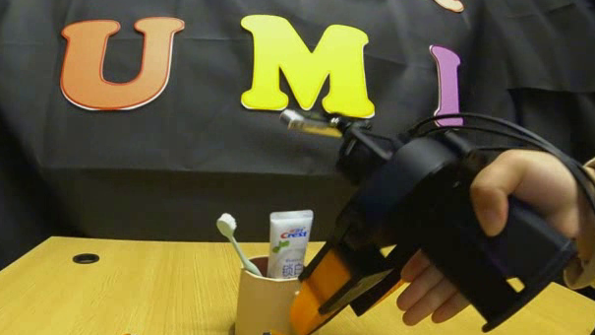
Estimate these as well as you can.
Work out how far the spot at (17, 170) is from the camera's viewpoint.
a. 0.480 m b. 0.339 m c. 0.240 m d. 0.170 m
a
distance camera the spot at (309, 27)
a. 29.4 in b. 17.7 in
a
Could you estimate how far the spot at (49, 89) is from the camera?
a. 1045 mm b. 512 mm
b
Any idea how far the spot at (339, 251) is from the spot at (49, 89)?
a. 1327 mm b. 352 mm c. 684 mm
c
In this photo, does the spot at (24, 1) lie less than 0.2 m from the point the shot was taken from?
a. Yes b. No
b
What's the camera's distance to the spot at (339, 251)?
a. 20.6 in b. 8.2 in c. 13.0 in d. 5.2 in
b
